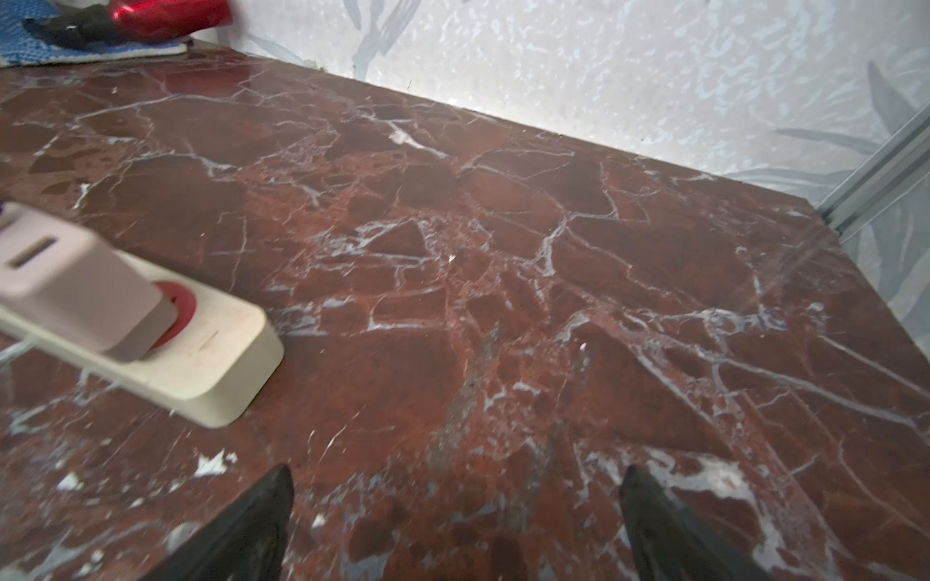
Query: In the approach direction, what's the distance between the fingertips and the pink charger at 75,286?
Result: Around 2.9 centimeters forward.
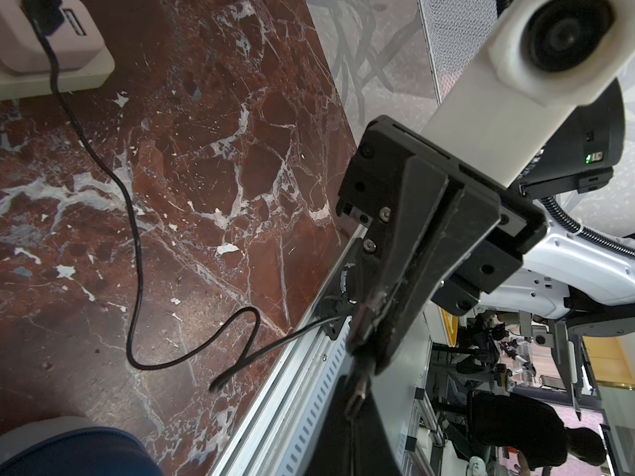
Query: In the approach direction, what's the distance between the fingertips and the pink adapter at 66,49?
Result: Around 11.9 centimeters forward.
